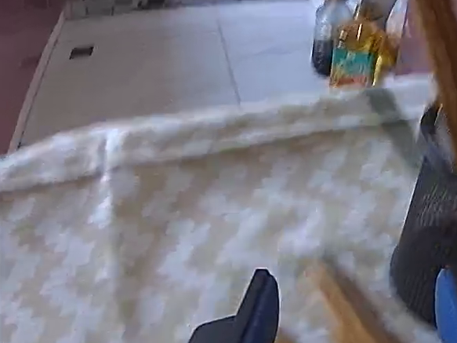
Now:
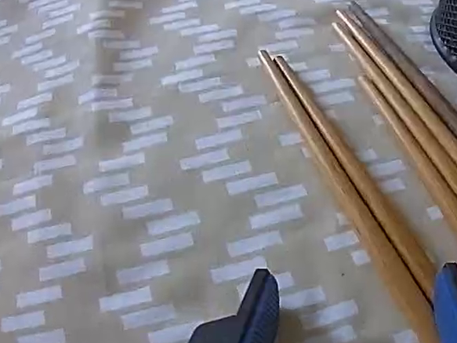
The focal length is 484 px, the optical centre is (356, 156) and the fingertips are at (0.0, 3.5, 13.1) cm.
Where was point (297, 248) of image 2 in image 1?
out of view
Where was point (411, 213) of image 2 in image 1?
out of view
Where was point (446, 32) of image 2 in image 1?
[403, 273]
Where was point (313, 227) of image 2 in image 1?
out of view
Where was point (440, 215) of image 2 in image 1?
out of view
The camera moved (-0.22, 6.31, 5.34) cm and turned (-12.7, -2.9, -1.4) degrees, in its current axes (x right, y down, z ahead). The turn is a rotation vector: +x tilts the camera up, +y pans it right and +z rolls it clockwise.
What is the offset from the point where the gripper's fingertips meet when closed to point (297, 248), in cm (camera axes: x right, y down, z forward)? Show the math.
Match in image 1: out of view, so can't triangulate
Estimated depth ~ 14.0 cm
Right of the camera = (x - centre x) * depth / focal length = (297 - 356) * 14.0 / 484 = -1.7 cm
Down from the camera = (y - centre y) * depth / focal length = (248 - 156) * 14.0 / 484 = 2.7 cm
From the fingertips = (right, down, depth) - fingertips = (-1.7, 2.7, 14.0) - (0.0, 3.5, 13.1) = (-1.7, -0.8, 0.9) cm
Between the fingers? maybe
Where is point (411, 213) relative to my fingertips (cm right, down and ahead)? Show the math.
Match in image 1: out of view, so can't triangulate
Estimated depth ~ 15.2 cm
Right of the camera = (x - centre x) * depth / focal length = (411 - 356) * 15.2 / 484 = 1.7 cm
Down from the camera = (y - centre y) * depth / focal length = (213 - 156) * 15.2 / 484 = 1.8 cm
From the fingertips = (right, down, depth) - fingertips = (1.7, 1.8, 15.2) - (0.0, 3.5, 13.1) = (1.7, -1.7, 2.1) cm
Between the fingers? no
